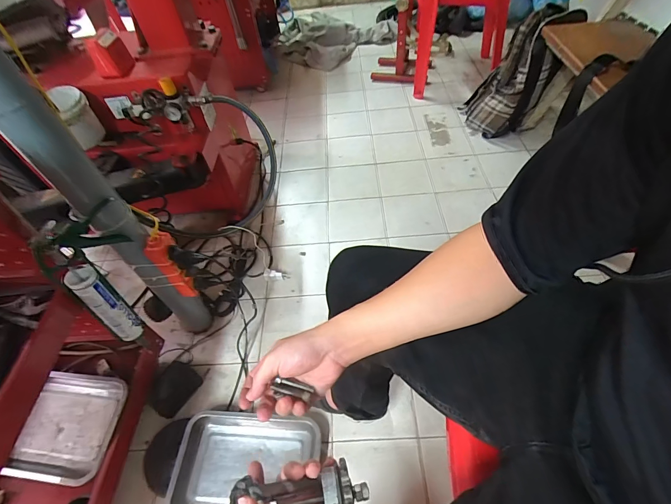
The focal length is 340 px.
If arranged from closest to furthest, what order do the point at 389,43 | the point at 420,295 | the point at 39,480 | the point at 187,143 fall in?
the point at 420,295, the point at 39,480, the point at 187,143, the point at 389,43

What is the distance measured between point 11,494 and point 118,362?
1.030ft

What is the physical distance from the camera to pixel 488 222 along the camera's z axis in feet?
1.186

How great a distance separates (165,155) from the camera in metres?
1.012

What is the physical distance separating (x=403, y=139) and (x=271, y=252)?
84.9 cm

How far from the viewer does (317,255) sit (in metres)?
1.177

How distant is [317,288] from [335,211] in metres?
0.340

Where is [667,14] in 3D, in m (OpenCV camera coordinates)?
(1.269, -0.906, 1.316)

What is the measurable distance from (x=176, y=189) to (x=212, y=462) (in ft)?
2.324

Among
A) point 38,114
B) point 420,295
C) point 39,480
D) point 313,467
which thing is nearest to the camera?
point 313,467

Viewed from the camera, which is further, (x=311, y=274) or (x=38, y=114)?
(x=311, y=274)

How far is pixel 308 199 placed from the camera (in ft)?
4.443

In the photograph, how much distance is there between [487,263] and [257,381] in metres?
0.274

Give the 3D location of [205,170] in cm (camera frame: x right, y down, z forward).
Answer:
(-37.8, -23.6, 100.1)

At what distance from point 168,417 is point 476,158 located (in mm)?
1404

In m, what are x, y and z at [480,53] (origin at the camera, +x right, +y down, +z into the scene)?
(0.881, -1.203, 2.086)

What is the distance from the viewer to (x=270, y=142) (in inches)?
39.18

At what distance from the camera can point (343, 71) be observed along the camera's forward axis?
2073mm

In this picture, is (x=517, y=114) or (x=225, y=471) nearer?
(x=225, y=471)

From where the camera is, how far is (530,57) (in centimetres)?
123.7

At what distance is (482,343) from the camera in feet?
1.201

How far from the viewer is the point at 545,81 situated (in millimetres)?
1345

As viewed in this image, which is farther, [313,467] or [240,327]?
[240,327]
